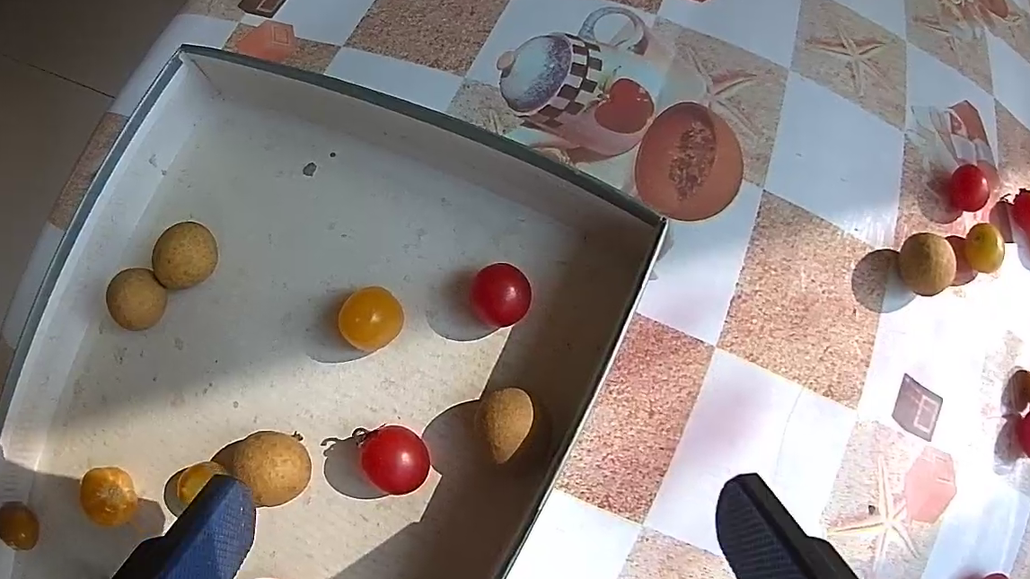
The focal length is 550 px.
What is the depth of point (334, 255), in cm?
19.7
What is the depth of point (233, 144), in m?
0.212
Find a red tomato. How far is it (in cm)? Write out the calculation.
Position in the image: (499, 295)
Endpoints: (500, 263), (500, 327)
Apparent size = 327 − 263 = 64 px
True size ≈ 2.0 cm
Depth = focal length × true size / apparent size = 550 × 2.0 / 64 = 17.2 cm
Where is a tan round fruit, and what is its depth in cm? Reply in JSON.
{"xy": [185, 250], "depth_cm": 18.0}
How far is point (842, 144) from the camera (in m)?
0.188
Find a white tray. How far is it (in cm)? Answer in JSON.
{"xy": [409, 197], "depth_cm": 19.9}
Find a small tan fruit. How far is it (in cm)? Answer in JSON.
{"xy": [928, 258], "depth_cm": 15.4}
